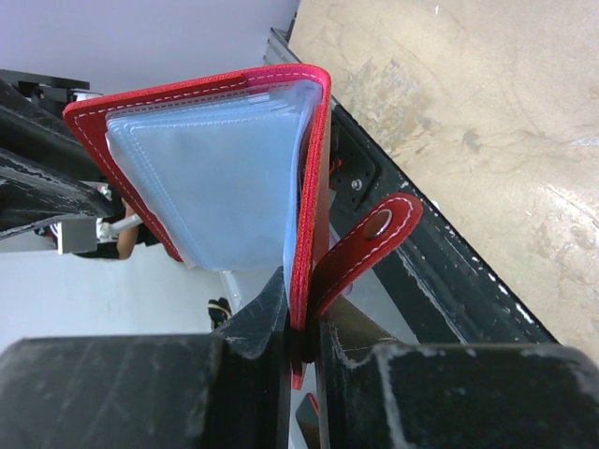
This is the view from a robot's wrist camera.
Measure how far the spot at pixel x=406, y=284 and the spot at pixel x=120, y=290 are from each other. Report lengths in centimetres. Use a full sentence.
The segment joining the spot at pixel x=406, y=284 and the spot at pixel x=120, y=290 has a length of 268.5 cm.
Work out how far the spot at pixel x=401, y=270 is from the camera's viewpoint. Report lengths in centimetres. Use a full sentence.
Measured from the camera, the spot at pixel x=401, y=270 is 39.4 cm away.
The spot at pixel x=120, y=290 farther than the spot at pixel x=519, y=169 by? Report lengths in centimetres. Use a full sentence.
The spot at pixel x=120, y=290 is farther from the camera than the spot at pixel x=519, y=169 by 233.5 cm.
How much is the distance from the spot at pixel x=465, y=177 to the spot at pixel x=401, y=270? Report lengths in centimetres. Use a full sentence.
The Euclidean distance from the spot at pixel x=465, y=177 to the spot at pixel x=401, y=270 measures 11.9 cm.
Seen from the camera, which is farther off, the spot at pixel x=575, y=216 or the spot at pixel x=465, y=177? Use a full sentence.
As for the spot at pixel x=575, y=216 and the spot at pixel x=465, y=177, the farther away is the spot at pixel x=465, y=177.
In terms of depth, which comes first from the camera: the spot at pixel x=406, y=284 or the spot at pixel x=330, y=314? Use a full sentence.
Of the spot at pixel x=406, y=284 and the spot at pixel x=330, y=314, the one in front from the camera's view is the spot at pixel x=330, y=314.
